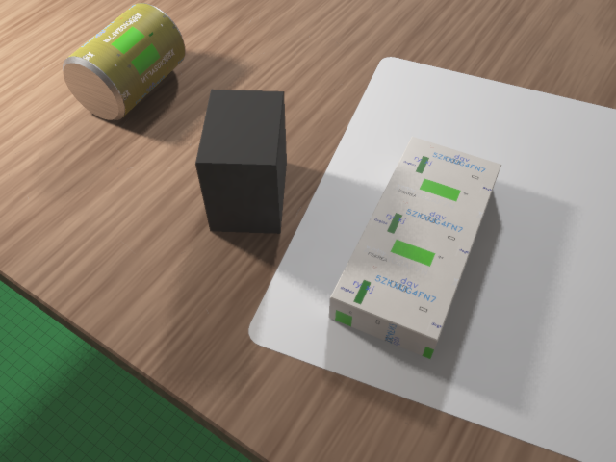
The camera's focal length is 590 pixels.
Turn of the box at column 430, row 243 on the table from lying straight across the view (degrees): 65°
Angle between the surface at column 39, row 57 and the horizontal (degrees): 0°
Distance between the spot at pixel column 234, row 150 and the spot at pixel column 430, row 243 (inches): 7 inches
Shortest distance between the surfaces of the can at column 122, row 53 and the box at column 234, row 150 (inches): 4 inches
